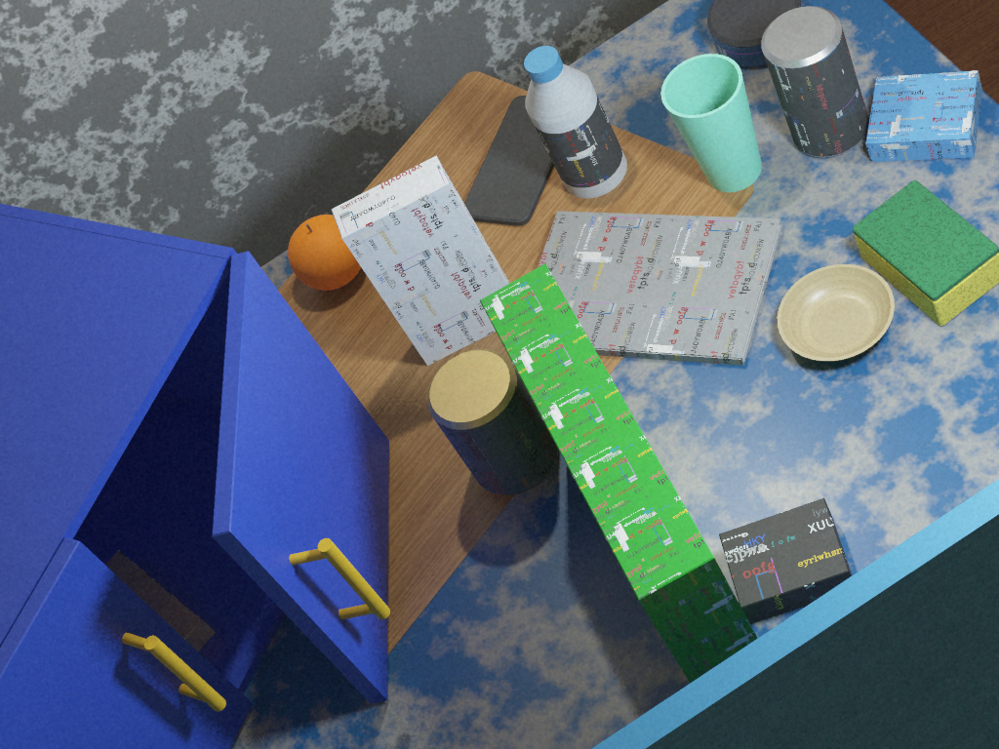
[request] Please compare pixel [362, 303] and the box located at [785, 560] and say which is nearer to the camera.
[reply] box located at [785, 560]
[request] Tell me how far into the scene the cup located at [720, 129] sits, measured from the camera. Answer in metres. Leave out the unit.
[reply] 1.56
[request] Where along the depth axis is the can located at [816, 81], counting from the camera? Answer in metres. Leave out the unit.
[reply] 1.54
